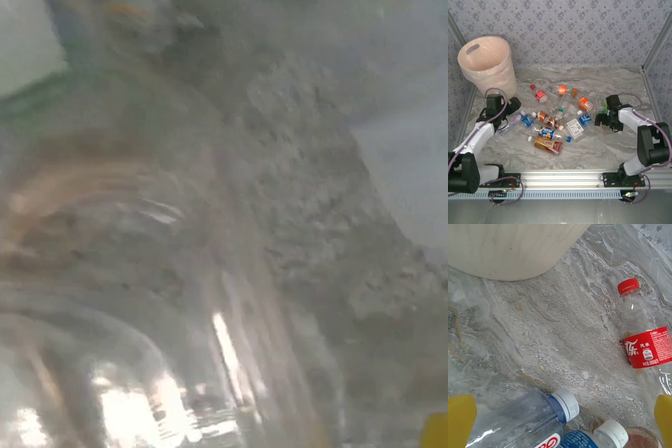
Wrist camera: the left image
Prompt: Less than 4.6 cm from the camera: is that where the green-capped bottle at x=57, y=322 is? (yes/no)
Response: No

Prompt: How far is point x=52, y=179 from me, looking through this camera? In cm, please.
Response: 9.8

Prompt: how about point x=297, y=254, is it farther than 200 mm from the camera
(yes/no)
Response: No

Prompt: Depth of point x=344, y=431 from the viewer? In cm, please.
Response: 11.1

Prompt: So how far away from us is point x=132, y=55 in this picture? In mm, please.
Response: 94

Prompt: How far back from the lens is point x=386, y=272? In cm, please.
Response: 10.4

